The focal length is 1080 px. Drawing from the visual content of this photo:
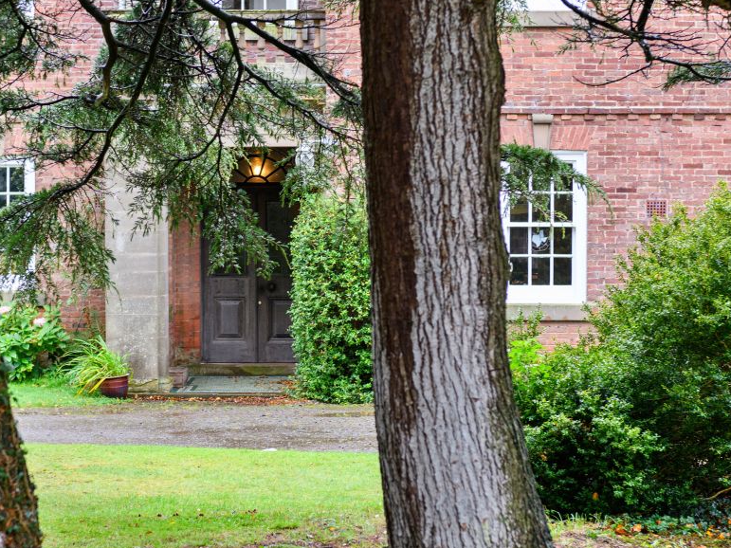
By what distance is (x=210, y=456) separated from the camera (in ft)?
33.0

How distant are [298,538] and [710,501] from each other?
10.00ft

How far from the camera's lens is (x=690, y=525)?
24.3 ft

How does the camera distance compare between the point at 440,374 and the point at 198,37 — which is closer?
the point at 440,374

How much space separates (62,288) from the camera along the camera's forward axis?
49.4 ft

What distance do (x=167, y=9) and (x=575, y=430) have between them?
399 cm

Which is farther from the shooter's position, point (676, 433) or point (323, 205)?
point (323, 205)

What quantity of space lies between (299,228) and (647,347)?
23.6 feet

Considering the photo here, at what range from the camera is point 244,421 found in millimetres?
12412

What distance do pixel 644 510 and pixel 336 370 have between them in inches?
261

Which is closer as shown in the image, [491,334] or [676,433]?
[491,334]

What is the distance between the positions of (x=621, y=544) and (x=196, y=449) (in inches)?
190

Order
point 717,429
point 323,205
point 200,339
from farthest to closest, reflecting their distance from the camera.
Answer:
point 200,339
point 323,205
point 717,429

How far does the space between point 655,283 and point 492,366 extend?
12.4ft

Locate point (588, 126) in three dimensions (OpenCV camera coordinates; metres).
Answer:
(2.96, -1.96, 14.49)

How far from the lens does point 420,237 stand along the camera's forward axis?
4.39m

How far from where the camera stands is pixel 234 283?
55.1ft

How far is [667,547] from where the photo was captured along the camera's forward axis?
6.89 meters

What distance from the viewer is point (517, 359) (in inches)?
330

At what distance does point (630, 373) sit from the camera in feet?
24.8

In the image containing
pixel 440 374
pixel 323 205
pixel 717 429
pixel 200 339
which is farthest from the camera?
pixel 200 339

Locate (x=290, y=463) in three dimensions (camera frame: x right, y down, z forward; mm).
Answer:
(-668, 1684, 9633)

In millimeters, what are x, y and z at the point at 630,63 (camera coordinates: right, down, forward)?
(3479, -2766, 14384)
